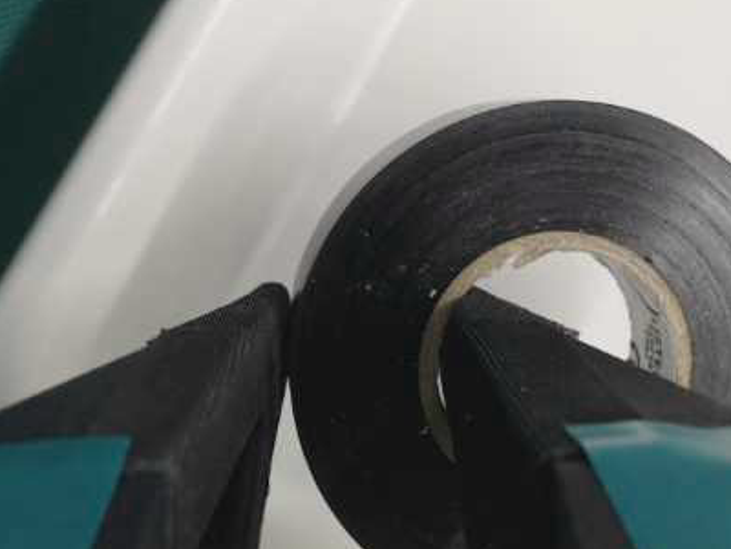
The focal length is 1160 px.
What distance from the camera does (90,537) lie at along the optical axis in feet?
0.292

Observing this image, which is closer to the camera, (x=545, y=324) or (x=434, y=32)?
(x=545, y=324)

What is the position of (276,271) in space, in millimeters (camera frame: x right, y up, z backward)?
(-16, 0, -208)

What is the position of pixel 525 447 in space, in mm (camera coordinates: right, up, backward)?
(14, -16, -106)

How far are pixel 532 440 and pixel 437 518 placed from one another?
0.149 ft

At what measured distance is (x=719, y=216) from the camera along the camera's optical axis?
0.474ft

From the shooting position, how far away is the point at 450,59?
0.213m

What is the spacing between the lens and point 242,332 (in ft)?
0.446

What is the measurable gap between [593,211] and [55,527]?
81mm

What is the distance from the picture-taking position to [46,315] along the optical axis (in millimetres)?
166

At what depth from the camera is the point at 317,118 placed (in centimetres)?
21.0

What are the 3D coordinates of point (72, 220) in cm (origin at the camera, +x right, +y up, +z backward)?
(-4.2, 0.8, -16.6)

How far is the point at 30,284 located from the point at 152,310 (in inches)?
1.35

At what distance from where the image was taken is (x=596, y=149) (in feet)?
0.473

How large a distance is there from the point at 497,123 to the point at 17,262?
0.072 meters

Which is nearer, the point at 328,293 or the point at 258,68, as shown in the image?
the point at 328,293

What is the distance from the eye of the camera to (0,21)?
0.694ft

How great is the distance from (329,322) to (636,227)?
0.040 meters

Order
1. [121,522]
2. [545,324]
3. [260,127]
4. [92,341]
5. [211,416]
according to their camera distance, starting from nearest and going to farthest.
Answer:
[121,522] < [211,416] < [545,324] < [92,341] < [260,127]

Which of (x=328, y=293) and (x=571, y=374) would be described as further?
(x=328, y=293)

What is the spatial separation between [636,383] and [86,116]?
12.6 centimetres

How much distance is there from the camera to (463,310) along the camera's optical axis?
5.79 inches

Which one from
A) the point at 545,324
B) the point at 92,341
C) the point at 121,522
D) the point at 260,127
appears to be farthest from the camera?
the point at 260,127
